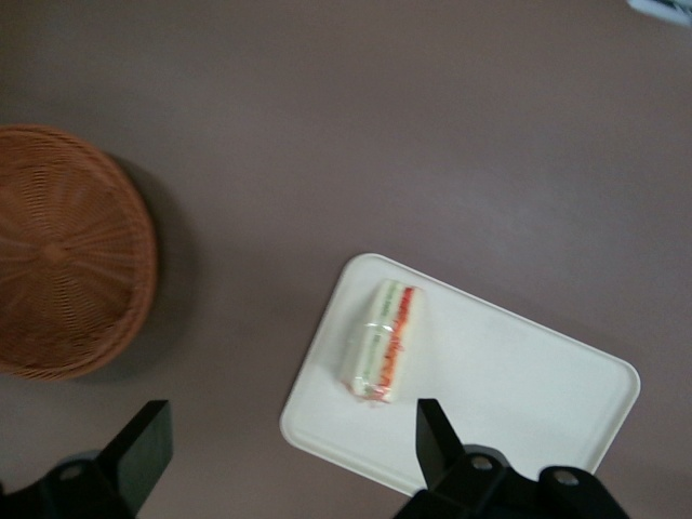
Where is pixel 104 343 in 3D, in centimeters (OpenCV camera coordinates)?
(-29.3, 9.4, 49.9)

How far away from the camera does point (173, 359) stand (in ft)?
1.763

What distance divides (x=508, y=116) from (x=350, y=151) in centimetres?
18.6

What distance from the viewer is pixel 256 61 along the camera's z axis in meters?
0.492

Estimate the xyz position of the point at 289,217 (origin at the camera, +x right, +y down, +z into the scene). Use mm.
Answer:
(-73, -57, 510)

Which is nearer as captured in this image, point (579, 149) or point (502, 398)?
point (579, 149)

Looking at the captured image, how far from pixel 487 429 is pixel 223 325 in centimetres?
35.5

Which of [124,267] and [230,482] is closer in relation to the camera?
[124,267]

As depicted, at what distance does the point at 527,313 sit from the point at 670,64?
317mm

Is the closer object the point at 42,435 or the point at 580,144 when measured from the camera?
the point at 580,144

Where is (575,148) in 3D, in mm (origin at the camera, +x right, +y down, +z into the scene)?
(261, -134, 480)

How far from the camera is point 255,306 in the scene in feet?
1.720

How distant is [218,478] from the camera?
1.810 ft

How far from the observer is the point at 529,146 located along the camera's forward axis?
19.02 inches

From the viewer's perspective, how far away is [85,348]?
20.05 inches

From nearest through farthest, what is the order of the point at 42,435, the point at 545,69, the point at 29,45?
the point at 545,69 < the point at 29,45 < the point at 42,435

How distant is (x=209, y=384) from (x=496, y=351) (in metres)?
0.364

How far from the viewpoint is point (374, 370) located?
45.1cm

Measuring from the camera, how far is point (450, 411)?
0.521 metres

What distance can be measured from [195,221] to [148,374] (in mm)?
210

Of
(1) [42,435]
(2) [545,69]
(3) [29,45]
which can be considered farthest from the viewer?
(1) [42,435]

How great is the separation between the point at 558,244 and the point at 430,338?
187 millimetres

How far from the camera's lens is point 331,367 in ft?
1.720
